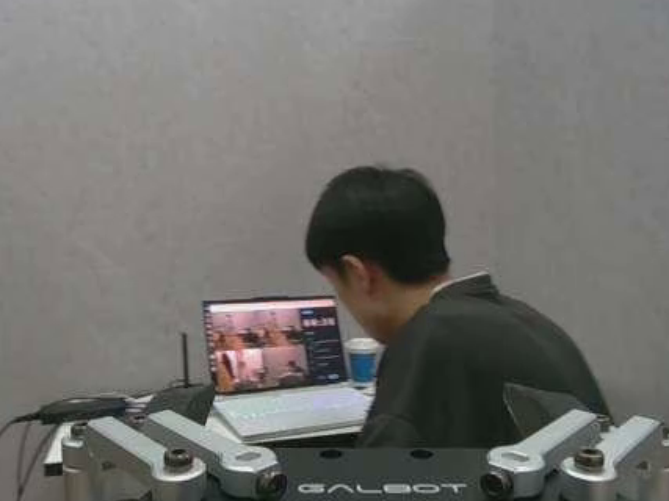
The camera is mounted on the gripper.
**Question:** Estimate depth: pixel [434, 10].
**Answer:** 1.917 m

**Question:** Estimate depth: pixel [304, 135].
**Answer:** 1.786 m

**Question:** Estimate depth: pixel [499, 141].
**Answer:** 1.953 m

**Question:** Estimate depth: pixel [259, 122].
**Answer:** 1.746 m

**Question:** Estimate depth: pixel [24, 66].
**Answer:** 1.559 m

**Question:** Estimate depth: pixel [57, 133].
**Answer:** 1.582 m

